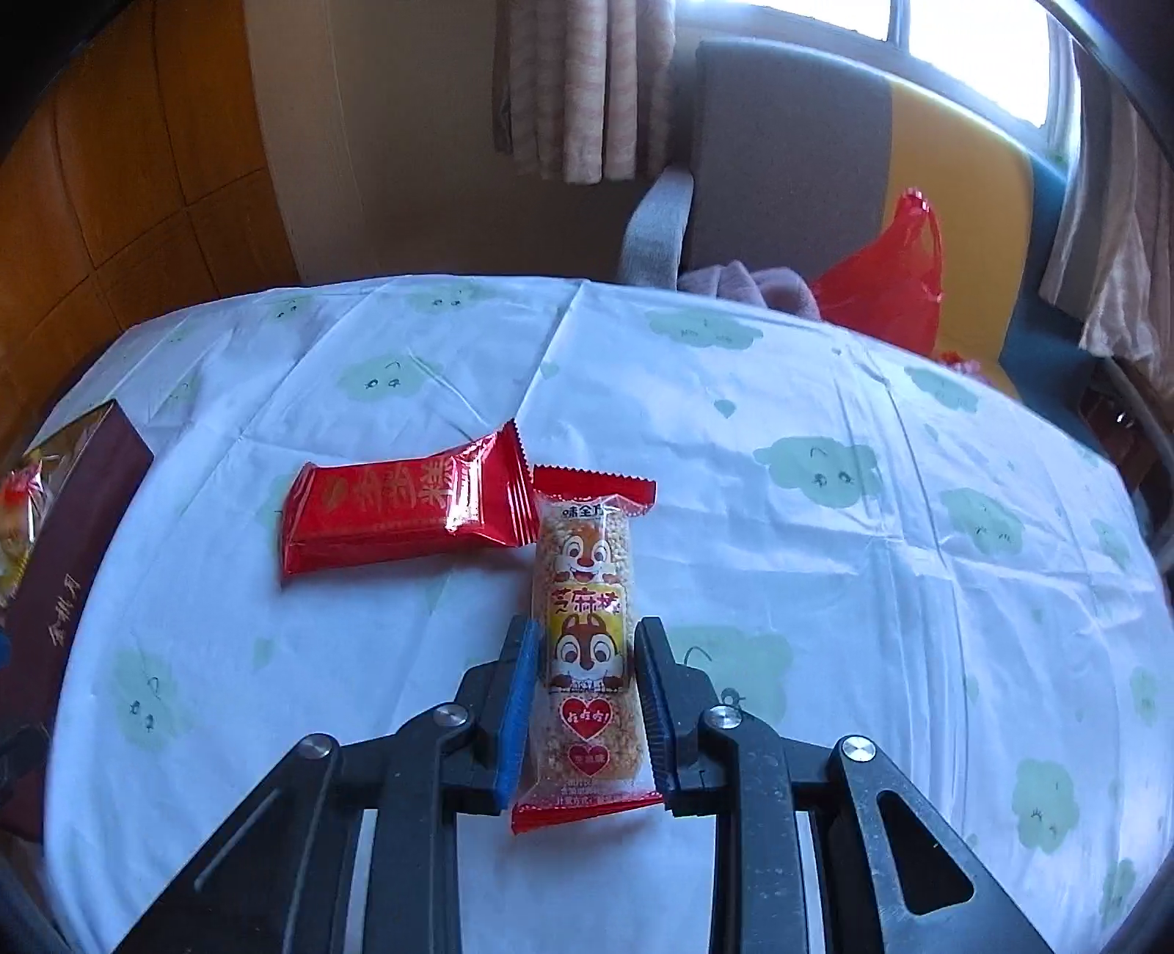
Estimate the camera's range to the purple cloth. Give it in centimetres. It's roughly 44cm from the lens.
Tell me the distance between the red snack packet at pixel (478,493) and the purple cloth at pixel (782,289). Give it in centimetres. Just about 45cm.
